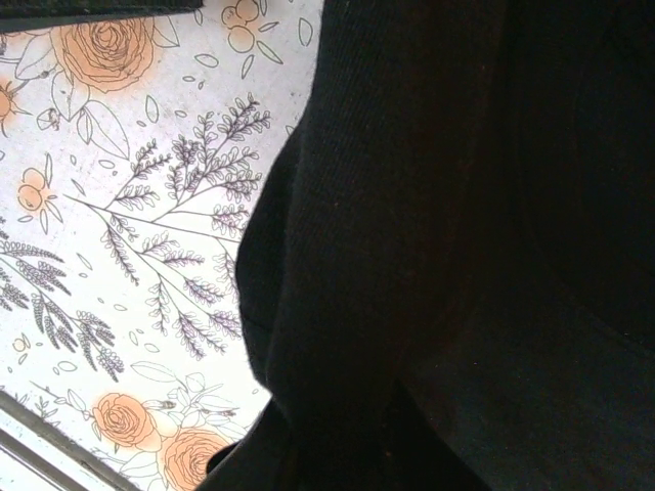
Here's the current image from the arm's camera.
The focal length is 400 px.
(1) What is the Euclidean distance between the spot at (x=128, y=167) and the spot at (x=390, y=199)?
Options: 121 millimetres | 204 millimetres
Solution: 121 millimetres
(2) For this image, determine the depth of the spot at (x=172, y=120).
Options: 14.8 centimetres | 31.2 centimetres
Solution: 14.8 centimetres
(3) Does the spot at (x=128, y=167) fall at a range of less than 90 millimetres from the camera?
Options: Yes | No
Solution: No
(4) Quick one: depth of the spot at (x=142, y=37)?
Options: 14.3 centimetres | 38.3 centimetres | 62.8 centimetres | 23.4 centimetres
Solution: 14.3 centimetres
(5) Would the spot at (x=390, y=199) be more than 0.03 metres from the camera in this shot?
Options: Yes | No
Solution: Yes
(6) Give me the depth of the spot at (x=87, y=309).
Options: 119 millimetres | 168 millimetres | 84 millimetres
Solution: 168 millimetres
